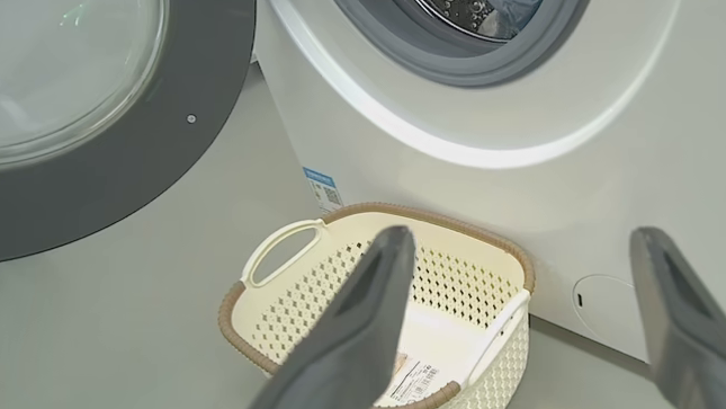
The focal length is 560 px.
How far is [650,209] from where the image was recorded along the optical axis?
42.0 centimetres

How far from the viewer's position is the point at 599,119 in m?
0.421

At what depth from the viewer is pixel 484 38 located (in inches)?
20.66

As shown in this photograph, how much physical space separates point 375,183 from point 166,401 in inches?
14.25

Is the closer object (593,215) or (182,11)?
(593,215)

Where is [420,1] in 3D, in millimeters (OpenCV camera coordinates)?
(60, -210, 584)

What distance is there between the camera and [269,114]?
1347mm

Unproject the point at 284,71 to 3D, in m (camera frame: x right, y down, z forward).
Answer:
(-0.091, -0.160, 0.715)

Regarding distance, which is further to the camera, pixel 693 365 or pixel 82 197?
pixel 82 197

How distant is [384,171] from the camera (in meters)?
0.670

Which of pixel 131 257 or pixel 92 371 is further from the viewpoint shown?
pixel 131 257

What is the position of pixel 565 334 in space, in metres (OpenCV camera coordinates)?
(0.239, 0.156, 0.623)

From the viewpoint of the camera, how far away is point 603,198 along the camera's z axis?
1.476ft

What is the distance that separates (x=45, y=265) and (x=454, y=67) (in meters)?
0.815

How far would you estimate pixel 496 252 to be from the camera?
1.878 feet

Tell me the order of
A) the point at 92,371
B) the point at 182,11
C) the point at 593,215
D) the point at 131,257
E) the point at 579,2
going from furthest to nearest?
the point at 131,257
the point at 92,371
the point at 182,11
the point at 593,215
the point at 579,2

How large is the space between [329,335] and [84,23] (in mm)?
536

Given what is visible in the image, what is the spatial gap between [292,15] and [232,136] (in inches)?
26.19

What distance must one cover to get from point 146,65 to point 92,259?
1.801 feet

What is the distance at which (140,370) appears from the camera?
0.775 metres

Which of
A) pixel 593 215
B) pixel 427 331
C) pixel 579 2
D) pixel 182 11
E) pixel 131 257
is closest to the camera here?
pixel 579 2

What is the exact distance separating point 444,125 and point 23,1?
0.361m

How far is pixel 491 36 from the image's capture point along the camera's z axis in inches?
21.02
